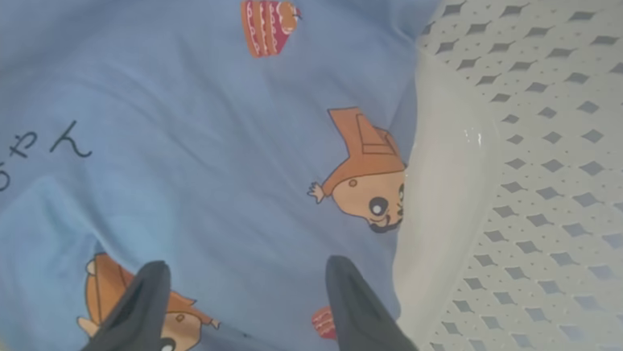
- Depth estimate for pixel <446, 224>, please. Answer in m.
- 0.182m
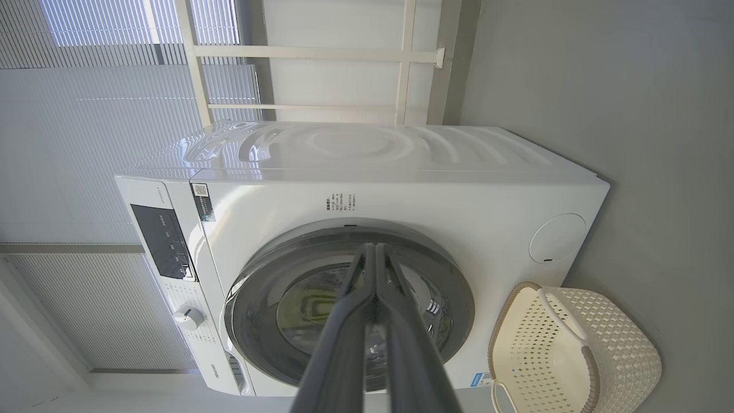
- Depth estimate for the basket at pixel <619, 349>, please. Answer in m.
- 0.354m
